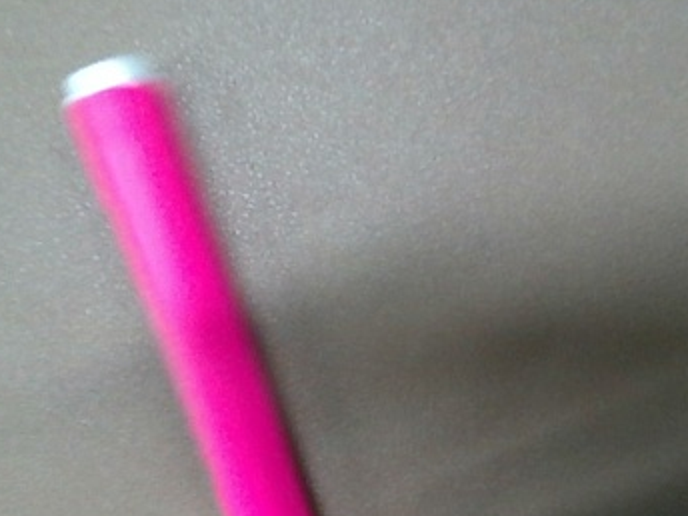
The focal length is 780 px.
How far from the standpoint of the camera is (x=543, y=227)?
14.1 cm

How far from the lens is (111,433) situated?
15.0 centimetres

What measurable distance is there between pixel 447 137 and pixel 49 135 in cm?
7.4

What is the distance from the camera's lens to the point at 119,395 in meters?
0.150

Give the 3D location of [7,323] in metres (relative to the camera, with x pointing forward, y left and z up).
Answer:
(0.151, 0.065, -0.013)

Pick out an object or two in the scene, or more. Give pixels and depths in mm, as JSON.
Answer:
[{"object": "pink marker", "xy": [197, 331], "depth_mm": 142}]

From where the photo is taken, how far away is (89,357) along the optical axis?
5.90 inches

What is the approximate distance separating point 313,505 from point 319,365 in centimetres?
2.8

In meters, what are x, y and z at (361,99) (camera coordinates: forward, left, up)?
(0.144, -0.003, 0.028)

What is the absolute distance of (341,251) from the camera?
0.145 metres

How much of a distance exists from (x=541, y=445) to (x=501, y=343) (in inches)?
0.82

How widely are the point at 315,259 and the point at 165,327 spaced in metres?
0.030

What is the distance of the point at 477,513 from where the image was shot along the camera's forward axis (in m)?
0.144

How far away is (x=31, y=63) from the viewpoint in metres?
0.149

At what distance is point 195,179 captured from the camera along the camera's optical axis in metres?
0.147
